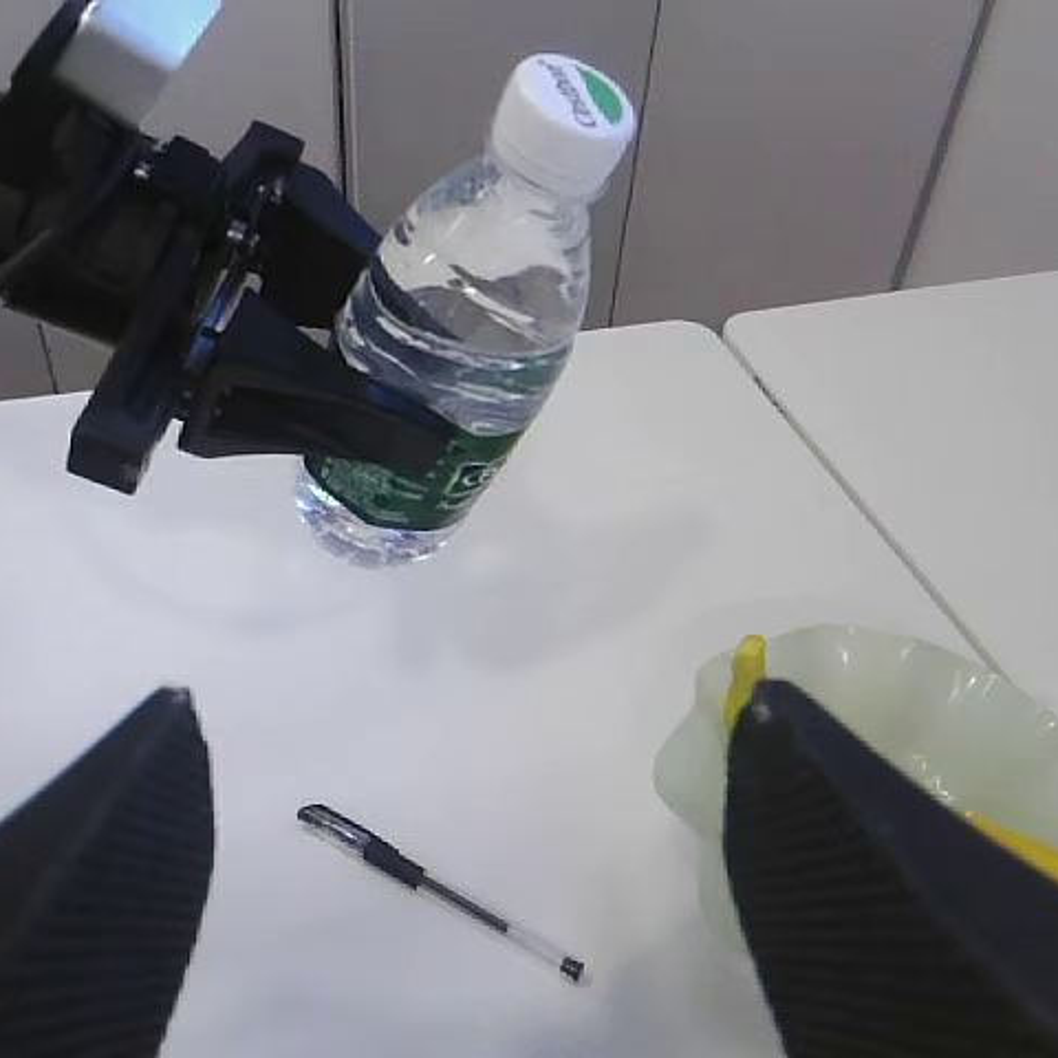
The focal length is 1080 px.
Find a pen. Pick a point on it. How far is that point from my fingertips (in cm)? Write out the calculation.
Where the fingertips would meet: pixel (465, 712), depth ≈ 12.1 cm
Pen: pixel (336, 827), depth ≈ 53.2 cm
Forward = object depth − fingertip depth = 53.2 − 12.1 = 41.1 cm
Right of the fingertips ≈ -6.7 cm
Down from the fingertips ≈ 14.2 cm
Distance = √(forward² + right² + down²) = √(41.1² + (-6.7)² + 14.2²) = 44.0 cm
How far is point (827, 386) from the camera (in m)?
0.85
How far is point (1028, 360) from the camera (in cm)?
89.0
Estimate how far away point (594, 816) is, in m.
0.55
